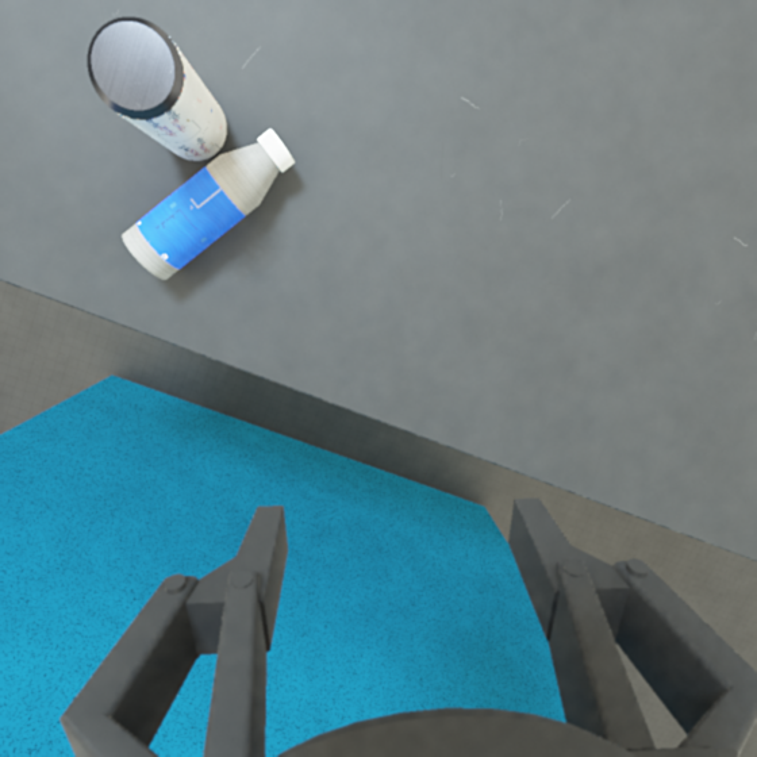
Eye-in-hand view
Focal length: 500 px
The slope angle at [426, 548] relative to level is 90°.
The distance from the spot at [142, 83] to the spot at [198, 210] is 4.2 inches.
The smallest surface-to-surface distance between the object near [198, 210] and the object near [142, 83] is 0.3 inches.
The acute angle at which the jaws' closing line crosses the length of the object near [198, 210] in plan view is 36°.
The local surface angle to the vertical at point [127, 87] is 90°.
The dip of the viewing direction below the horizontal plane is 75°.
